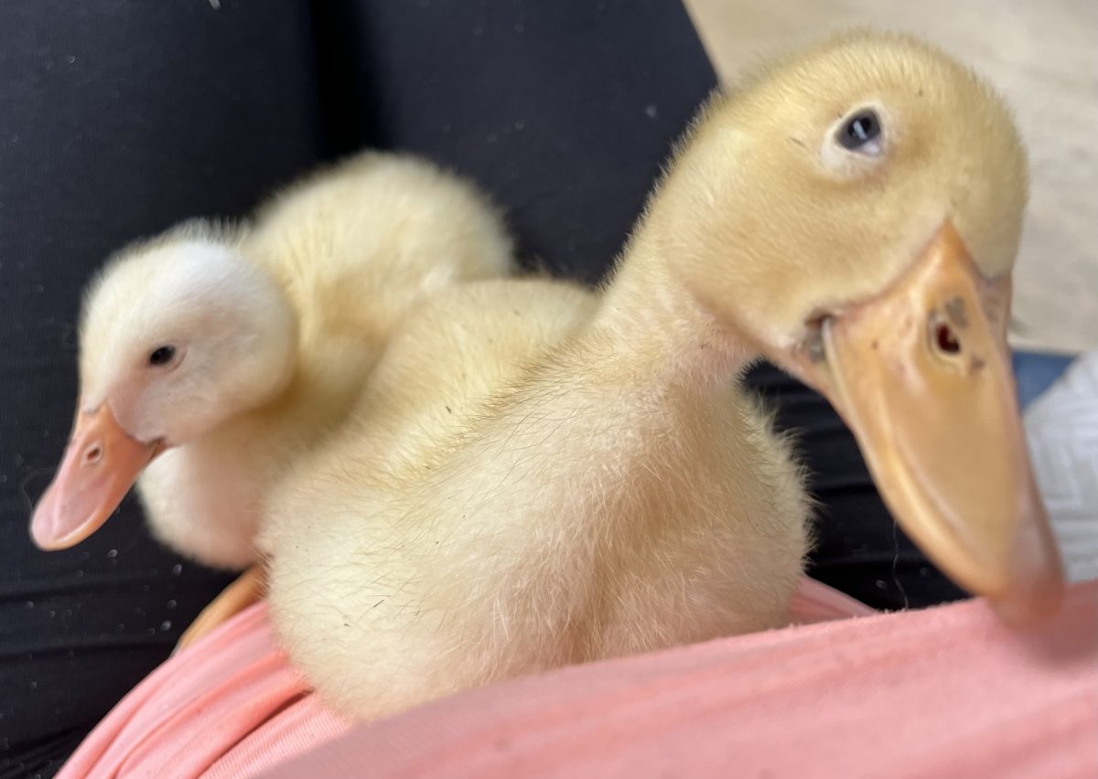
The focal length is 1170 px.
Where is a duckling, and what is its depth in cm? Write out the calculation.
Position in the image: (652, 410)
Opposite edges: (290, 652), (1026, 186)
Size in pixels = √((1026 − 290)² + (652 − 186)²) = 871 px
Real size ≈ 11.0 cm
Depth = focal length × real size ÷ size in pixels = 1170 × 11.0 ÷ 871 = 14.8 cm
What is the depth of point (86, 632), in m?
0.22
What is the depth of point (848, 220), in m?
0.13
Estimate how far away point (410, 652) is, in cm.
15.9
